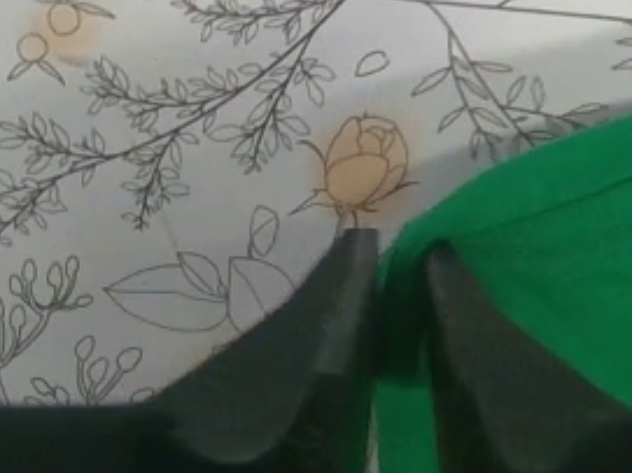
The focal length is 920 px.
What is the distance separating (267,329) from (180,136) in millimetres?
92

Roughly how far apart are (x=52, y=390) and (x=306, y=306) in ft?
0.357

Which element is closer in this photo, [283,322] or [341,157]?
[283,322]

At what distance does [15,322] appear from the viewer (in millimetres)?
201

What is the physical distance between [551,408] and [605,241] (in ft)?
0.319

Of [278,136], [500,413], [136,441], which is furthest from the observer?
[278,136]

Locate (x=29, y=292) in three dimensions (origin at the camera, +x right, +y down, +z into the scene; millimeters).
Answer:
(-59, 11, 199)

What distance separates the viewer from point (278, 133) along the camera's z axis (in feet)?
0.601

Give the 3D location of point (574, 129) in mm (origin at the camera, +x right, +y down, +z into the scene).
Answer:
(50, -21, 173)

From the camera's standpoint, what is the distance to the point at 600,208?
166 mm

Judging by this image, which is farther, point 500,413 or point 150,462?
point 500,413

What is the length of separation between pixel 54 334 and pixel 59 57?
58mm

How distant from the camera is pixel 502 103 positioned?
174 mm

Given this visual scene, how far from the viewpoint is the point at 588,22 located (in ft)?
0.553

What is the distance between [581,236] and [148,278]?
0.088m

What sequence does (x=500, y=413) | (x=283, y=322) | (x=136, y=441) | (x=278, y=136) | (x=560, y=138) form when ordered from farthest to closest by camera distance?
(x=278, y=136) → (x=560, y=138) → (x=283, y=322) → (x=500, y=413) → (x=136, y=441)

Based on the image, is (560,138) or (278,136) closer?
(560,138)

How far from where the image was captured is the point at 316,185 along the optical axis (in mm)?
184

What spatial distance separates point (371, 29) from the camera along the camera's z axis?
0.176m

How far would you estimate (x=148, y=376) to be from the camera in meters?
0.198

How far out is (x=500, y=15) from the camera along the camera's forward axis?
17.1 cm

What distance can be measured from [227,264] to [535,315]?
6.3 cm

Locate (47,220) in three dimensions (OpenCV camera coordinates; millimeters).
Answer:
(-55, -4, 195)
